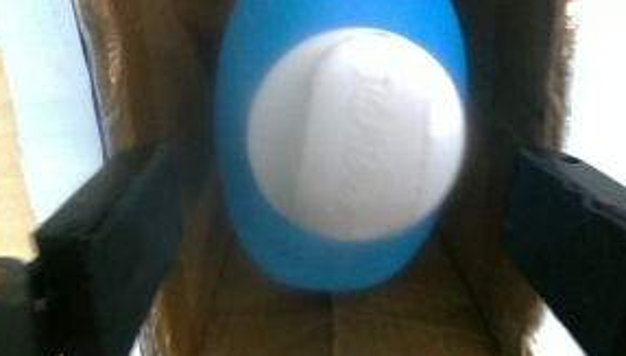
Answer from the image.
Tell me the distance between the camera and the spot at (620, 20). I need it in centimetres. About 25.0 cm from the camera.
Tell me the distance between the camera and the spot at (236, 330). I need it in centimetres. About 14.7 cm from the camera.
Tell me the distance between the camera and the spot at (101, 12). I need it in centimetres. About 9.5 cm from the camera.
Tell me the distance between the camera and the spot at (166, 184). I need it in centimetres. About 9.0 cm from the camera.
